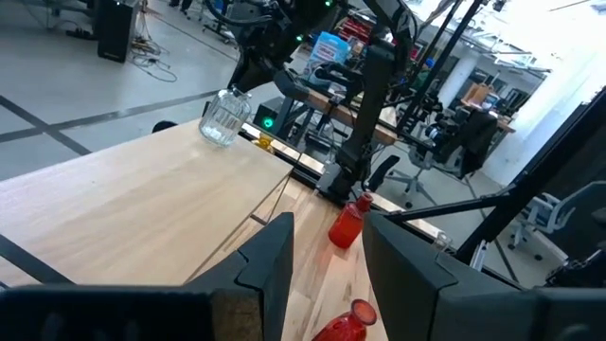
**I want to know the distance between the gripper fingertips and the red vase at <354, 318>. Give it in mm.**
about 332mm

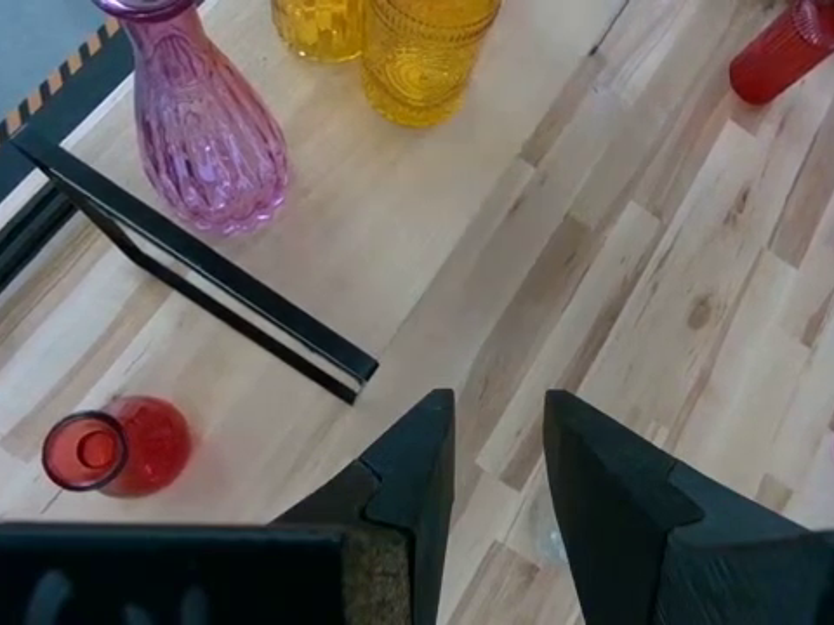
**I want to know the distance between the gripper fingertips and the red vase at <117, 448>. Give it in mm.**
about 290mm

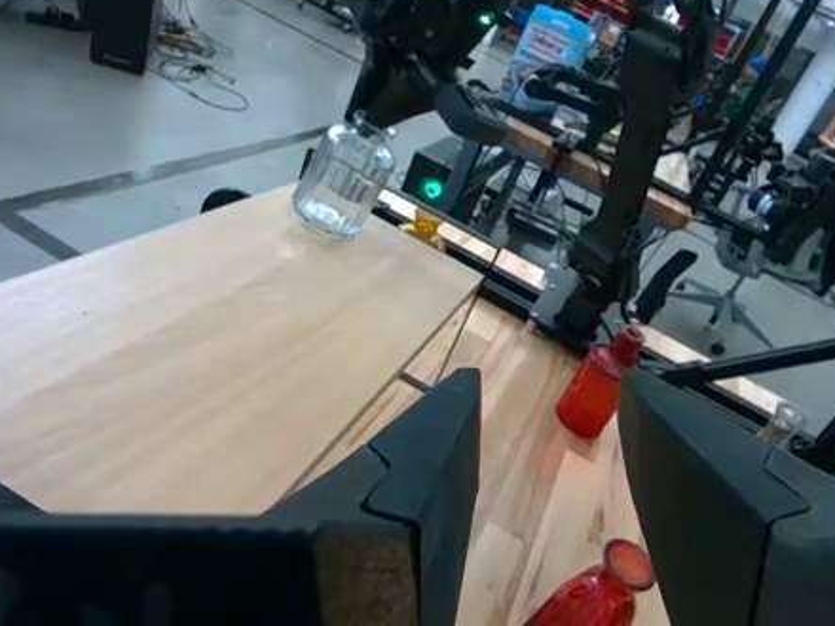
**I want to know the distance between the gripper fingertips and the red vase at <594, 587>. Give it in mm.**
about 342mm

